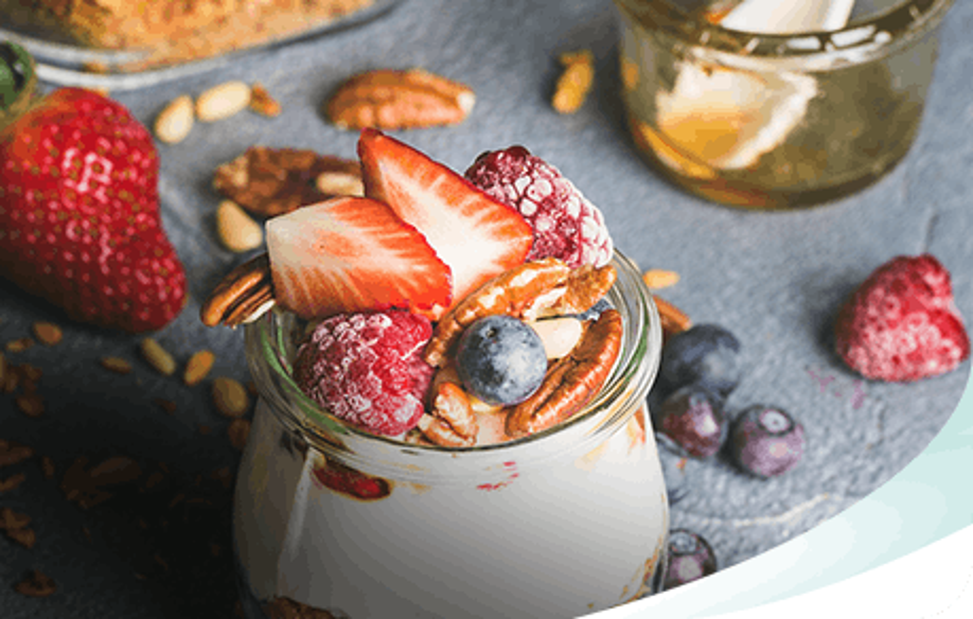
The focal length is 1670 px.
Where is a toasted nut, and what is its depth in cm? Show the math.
Pixel: (399, 100)
Endpoints: (329, 102), (475, 98)
Apparent span = √((475 − 329)² + (102 − 98)²) = 146 px
Real span ≈ 3.4 cm
Depth = focal length × real span ÷ apparent span = 1670 × 3.4 ÷ 146 = 38.9 cm
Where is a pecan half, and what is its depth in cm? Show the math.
Pixel: (522, 299)
Endpoints: (427, 344), (613, 268)
Apparent span = √((613 − 427)² + (344 − 268)²) = 201 px
Real span ≈ 2.6 cm
Depth = focal length × real span ÷ apparent span = 1670 × 2.6 ÷ 201 = 21.6 cm
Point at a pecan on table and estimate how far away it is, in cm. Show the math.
Pixel: (285, 179)
Endpoints: (213, 183), (361, 177)
Apparent span = √((361 − 213)² + (183 − 177)²) = 148 px
Real span ≈ 3.3 cm
Depth = focal length × real span ÷ apparent span = 1670 × 3.3 ÷ 148 = 37.2 cm
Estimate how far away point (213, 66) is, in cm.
41.0
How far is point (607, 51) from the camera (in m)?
0.42
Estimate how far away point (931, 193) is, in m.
0.38
